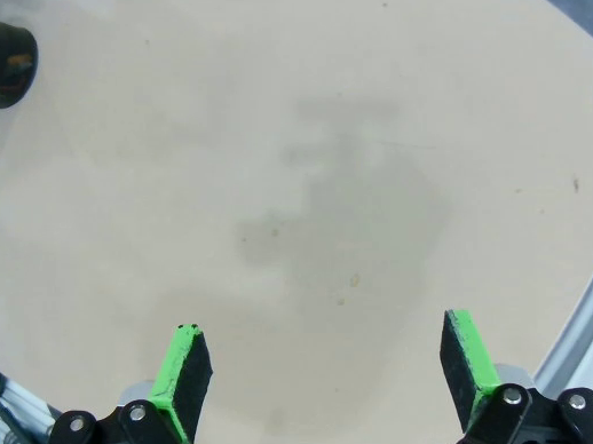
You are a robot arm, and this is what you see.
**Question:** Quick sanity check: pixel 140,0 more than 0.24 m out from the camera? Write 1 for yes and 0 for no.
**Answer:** 1

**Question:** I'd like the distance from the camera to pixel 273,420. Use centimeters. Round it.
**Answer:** Somewhere near 37 cm.

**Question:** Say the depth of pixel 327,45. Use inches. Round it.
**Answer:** Pixel 327,45 sits about 12 in away.

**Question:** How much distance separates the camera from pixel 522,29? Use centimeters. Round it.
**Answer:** The camera is 30 cm from pixel 522,29.

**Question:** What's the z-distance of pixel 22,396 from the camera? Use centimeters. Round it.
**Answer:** 53 cm.

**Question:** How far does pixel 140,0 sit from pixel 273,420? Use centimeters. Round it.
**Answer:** Somewhere around 40 cm.

